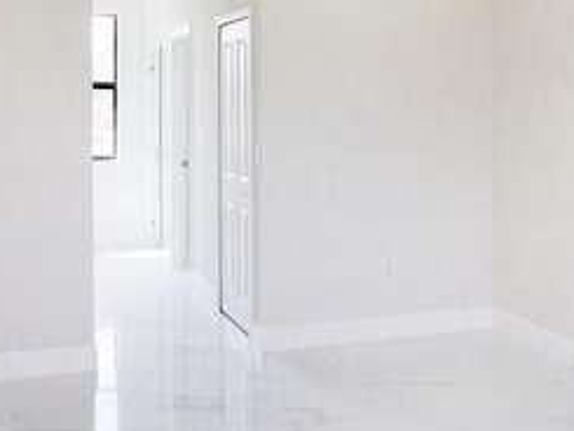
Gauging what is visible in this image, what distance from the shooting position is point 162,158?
324 inches

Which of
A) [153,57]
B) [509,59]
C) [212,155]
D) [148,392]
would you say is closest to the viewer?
[148,392]

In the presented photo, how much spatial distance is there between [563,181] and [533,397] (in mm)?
1262

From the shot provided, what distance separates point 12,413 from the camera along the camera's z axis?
13.1ft

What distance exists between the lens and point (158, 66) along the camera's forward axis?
824cm

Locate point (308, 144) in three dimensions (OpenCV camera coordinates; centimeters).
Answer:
(13, -42, 485)

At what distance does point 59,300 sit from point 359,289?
1.71 metres

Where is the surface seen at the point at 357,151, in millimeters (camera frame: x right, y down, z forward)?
(425, -393, 4964)

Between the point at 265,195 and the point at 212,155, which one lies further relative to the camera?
the point at 212,155

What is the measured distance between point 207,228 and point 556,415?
10.1 ft

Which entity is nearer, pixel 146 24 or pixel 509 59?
pixel 509 59

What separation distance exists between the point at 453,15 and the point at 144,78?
452 cm

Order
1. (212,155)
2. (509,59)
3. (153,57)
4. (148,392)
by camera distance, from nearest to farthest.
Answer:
(148,392)
(509,59)
(212,155)
(153,57)

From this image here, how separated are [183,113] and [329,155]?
2315mm

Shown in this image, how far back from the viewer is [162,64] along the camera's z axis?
26.1 feet

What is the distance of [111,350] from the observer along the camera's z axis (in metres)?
4.98

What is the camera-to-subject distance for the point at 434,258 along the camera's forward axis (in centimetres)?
523

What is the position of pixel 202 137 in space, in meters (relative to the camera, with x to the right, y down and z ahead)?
(-0.63, -0.60, 6.29)

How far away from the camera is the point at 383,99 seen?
4.97m

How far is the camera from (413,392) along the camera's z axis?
4203 millimetres

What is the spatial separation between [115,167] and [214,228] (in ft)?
10.4

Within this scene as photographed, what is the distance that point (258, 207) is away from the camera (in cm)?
486

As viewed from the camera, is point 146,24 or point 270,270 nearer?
point 270,270
